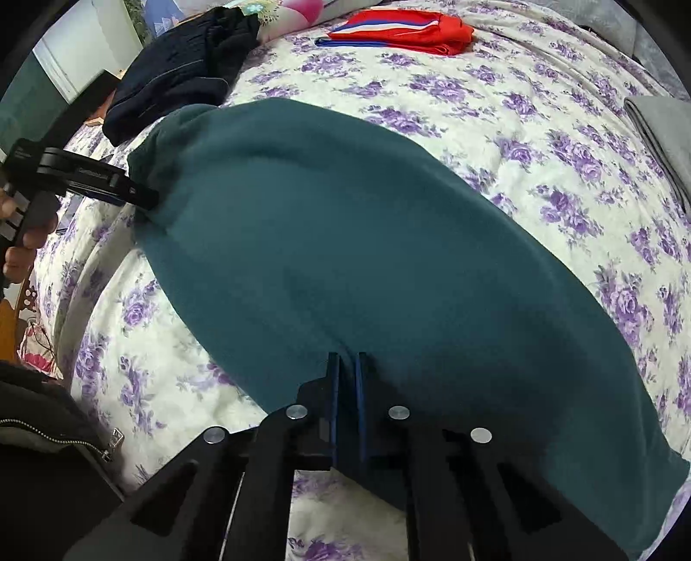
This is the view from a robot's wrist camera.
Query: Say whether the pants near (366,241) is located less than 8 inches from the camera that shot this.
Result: yes
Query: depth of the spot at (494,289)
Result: 4.7 inches
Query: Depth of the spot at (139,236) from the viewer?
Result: 6.9 inches
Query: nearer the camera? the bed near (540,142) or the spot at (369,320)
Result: the spot at (369,320)
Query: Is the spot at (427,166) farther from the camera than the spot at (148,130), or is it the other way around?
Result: the spot at (148,130)
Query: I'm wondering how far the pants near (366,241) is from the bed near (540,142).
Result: 8.0 inches
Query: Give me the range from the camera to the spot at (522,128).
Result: 6.8 inches
